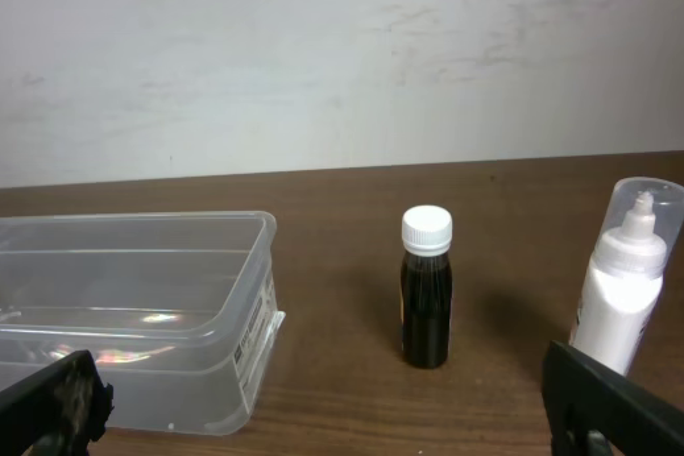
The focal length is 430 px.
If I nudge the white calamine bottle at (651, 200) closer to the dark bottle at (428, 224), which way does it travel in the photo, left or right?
left
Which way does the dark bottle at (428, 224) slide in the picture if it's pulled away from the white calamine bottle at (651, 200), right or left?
left
